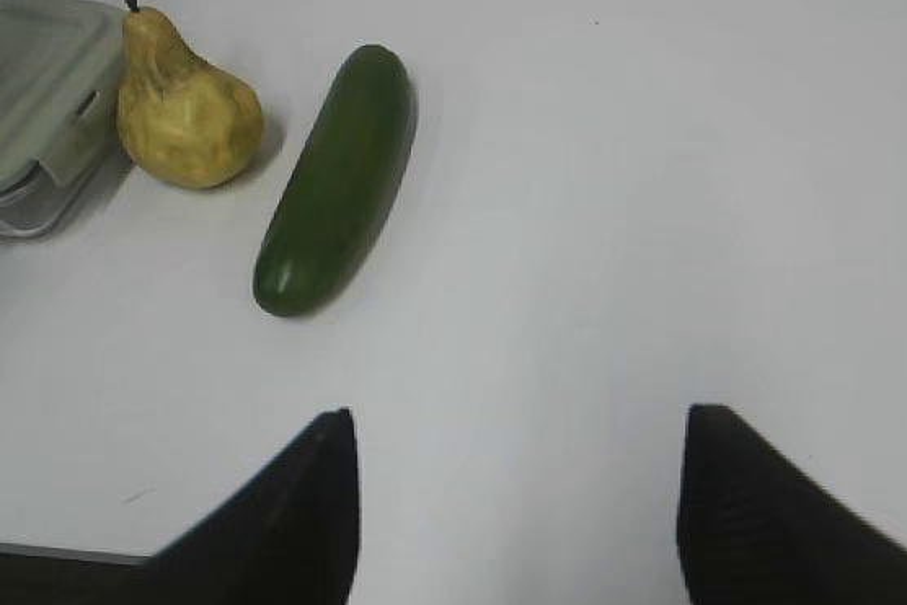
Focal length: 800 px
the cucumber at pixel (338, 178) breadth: 5.5 centimeters
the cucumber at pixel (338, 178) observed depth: 41.4 centimeters
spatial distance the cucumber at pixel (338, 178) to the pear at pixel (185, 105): 8.6 centimeters
